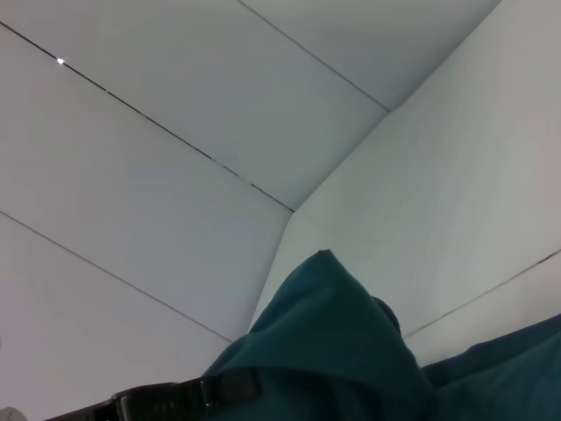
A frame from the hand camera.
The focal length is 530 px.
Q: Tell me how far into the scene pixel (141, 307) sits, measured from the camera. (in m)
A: Approximately 1.022 metres
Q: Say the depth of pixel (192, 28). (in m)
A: Approximately 1.012 metres
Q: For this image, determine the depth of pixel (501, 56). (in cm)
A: Approximately 72.1 centimetres
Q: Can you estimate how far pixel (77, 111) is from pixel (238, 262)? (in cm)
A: Approximately 48.0 centimetres
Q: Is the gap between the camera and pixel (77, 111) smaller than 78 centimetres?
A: No
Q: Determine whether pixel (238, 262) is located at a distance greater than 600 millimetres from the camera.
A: Yes
